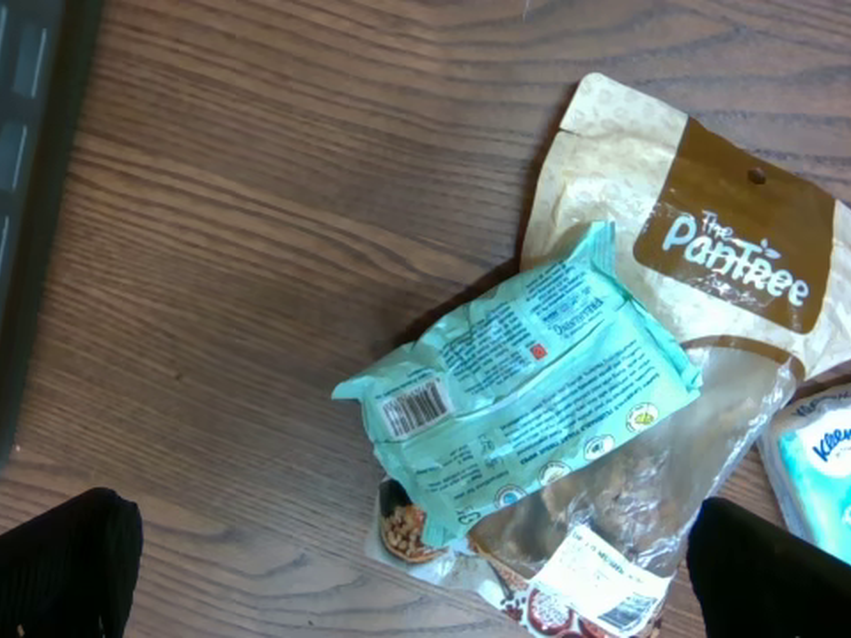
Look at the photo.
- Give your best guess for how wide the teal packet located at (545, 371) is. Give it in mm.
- 73 mm
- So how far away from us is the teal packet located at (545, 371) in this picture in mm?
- 215 mm
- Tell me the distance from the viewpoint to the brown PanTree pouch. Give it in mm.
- 206 mm
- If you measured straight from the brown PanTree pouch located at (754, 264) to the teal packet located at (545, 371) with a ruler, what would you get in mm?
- 84 mm
